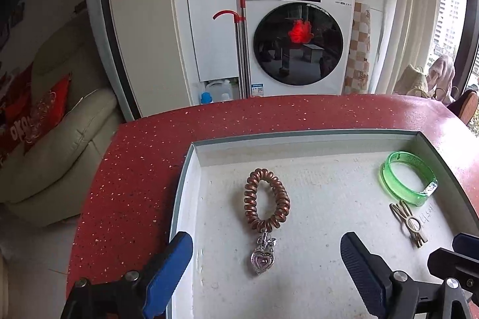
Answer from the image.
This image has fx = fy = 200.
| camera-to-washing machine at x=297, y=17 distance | 0.776 m. |
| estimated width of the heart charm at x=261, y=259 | 0.016 m. |
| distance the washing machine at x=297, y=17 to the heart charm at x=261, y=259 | 1.083 m. |
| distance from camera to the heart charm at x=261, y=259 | 0.148 m. |
